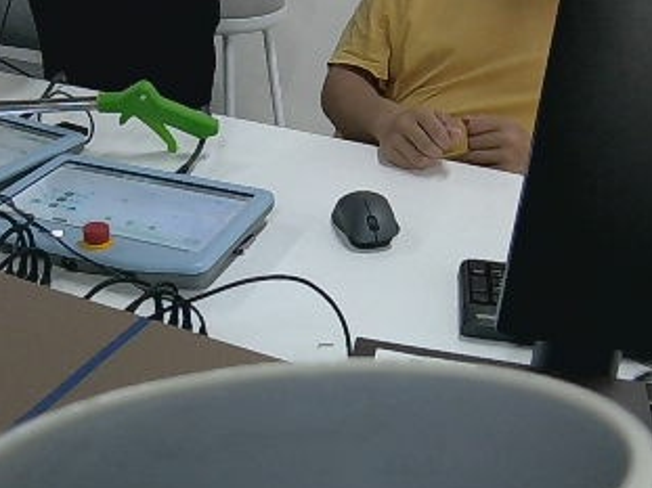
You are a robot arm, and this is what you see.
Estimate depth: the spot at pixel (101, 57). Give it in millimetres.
1868 mm
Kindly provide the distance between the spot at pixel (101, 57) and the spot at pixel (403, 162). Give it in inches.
32.1 in
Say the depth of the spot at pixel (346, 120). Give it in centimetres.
149.5 cm
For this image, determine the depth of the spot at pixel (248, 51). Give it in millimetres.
2585 mm
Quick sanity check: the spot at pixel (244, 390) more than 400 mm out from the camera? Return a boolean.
false
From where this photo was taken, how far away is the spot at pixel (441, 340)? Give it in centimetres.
94.6 cm
